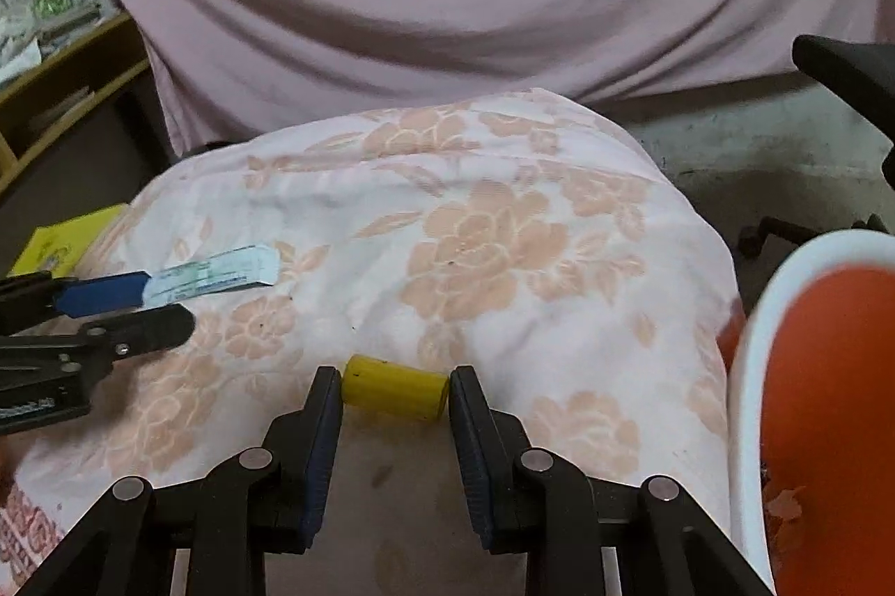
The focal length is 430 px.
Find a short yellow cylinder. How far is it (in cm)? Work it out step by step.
Pixel: (393, 395)
Edges: (388, 416), (399, 365)
Apparent size = sqrt((399 - 388)^2 + (416 - 365)^2) = 52 px
Physical size: about 1.5 cm
Distance = focal length * physical size / apparent size = 430 * 1.5 / 52 = 12.4 cm
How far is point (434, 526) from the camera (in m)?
0.10
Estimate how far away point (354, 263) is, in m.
0.18
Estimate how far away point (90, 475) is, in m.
0.13
